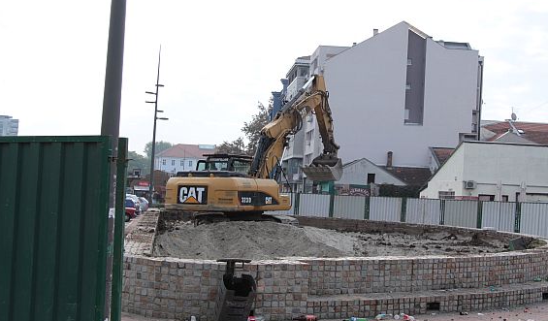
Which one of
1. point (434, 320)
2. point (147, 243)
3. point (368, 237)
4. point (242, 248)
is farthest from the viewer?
point (368, 237)

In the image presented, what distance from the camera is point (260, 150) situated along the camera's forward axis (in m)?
20.5

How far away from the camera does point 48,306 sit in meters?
4.88

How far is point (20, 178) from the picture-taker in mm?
5021

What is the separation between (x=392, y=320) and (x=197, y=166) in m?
12.5

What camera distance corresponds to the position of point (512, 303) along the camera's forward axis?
439 inches

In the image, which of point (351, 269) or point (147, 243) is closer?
point (351, 269)

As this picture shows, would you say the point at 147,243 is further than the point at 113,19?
Yes

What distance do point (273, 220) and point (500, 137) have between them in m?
43.9

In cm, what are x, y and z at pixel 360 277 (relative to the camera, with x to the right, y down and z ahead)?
(125, 169, 1005)

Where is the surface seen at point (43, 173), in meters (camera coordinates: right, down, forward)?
(-1.63, 0.09, 4.95)

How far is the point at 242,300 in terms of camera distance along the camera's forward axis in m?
8.43

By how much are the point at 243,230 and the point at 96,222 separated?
40.4ft

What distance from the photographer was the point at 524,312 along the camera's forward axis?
422 inches

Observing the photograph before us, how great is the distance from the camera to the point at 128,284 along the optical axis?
30.7 feet

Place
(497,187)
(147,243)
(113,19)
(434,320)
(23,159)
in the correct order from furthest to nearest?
(497,187), (147,243), (434,320), (113,19), (23,159)

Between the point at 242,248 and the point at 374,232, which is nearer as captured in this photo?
the point at 242,248

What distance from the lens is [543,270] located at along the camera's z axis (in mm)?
13046

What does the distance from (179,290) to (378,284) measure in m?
2.99

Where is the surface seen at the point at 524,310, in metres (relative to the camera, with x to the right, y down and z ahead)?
(3.92, 2.36, 10.87)

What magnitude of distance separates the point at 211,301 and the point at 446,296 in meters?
3.61

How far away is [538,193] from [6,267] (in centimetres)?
4159

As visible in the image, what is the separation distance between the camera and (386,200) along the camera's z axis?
1291 inches
